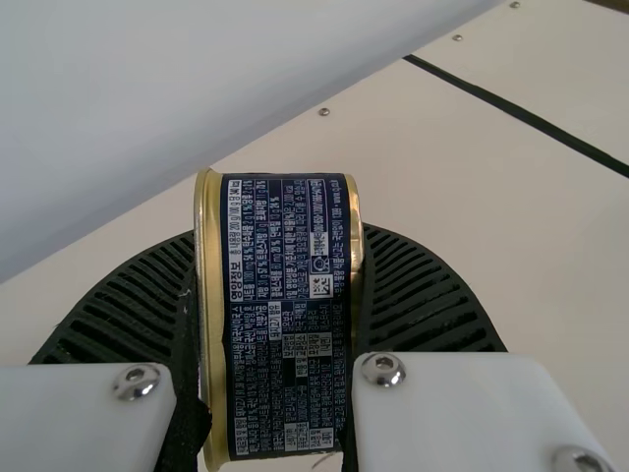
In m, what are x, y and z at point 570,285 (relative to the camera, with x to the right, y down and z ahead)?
(0.225, 0.049, 0.333)

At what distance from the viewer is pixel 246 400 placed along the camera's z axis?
0.358ft

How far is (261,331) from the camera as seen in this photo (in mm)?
109

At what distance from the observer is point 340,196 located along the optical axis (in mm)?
114

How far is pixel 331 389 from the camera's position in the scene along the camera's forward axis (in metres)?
0.112

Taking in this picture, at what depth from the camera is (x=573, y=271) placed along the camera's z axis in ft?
1.116

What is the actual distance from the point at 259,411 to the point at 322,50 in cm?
46.0

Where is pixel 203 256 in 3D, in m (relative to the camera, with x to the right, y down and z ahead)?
(-0.031, 0.007, 0.107)

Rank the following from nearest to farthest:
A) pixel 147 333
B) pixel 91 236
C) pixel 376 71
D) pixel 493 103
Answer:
pixel 147 333
pixel 91 236
pixel 493 103
pixel 376 71

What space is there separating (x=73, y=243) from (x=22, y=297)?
67mm

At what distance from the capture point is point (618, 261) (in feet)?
1.126

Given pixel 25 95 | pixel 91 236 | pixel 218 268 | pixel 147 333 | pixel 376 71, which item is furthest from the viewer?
pixel 376 71

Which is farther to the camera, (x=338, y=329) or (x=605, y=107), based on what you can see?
(x=605, y=107)

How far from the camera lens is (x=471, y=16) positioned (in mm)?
601

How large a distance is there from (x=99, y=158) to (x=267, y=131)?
20.4 cm

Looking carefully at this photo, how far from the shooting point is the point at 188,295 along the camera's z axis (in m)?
0.098

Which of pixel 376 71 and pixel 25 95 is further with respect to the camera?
pixel 376 71

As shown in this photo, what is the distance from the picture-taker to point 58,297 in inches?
14.17

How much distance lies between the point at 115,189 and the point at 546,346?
0.453 m

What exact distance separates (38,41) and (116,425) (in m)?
0.365

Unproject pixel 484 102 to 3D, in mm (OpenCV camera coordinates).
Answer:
(209, -157, 470)

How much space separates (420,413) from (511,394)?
0.017 m

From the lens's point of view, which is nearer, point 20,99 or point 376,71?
point 20,99
